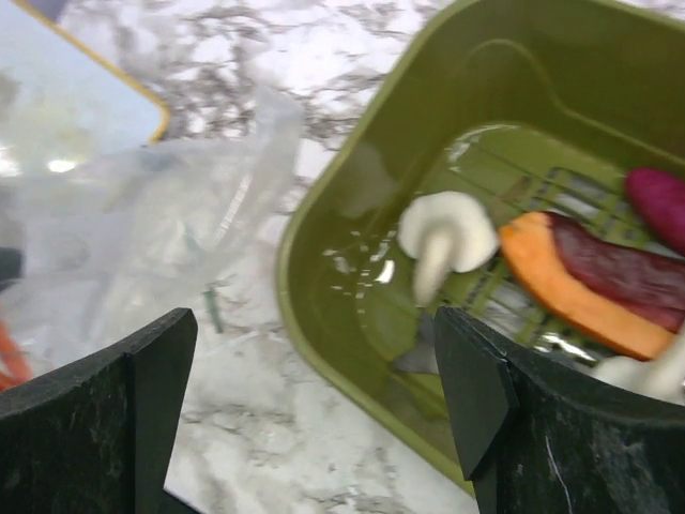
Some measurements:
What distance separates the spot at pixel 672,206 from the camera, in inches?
13.2
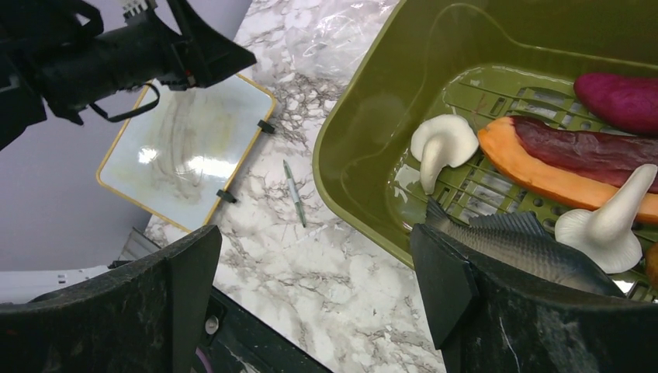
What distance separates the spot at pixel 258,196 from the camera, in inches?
23.8
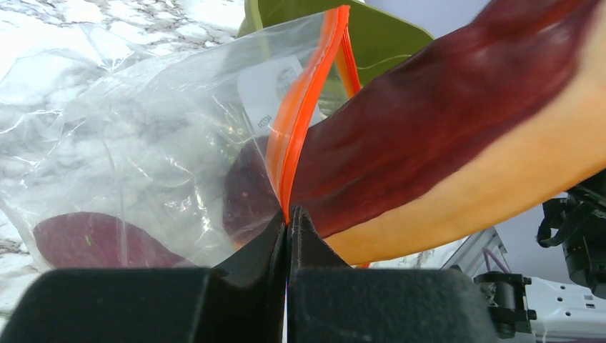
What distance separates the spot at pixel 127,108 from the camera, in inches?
13.6
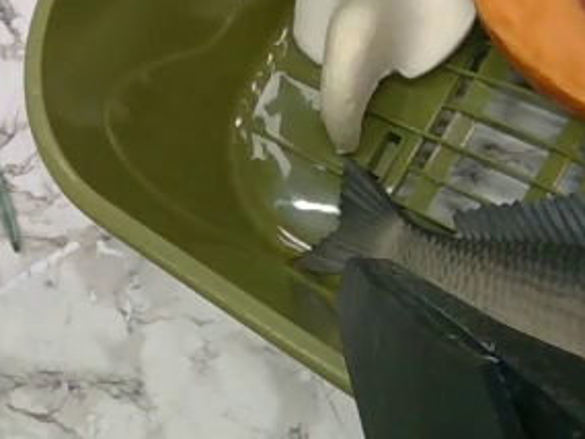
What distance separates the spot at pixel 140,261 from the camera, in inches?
18.5
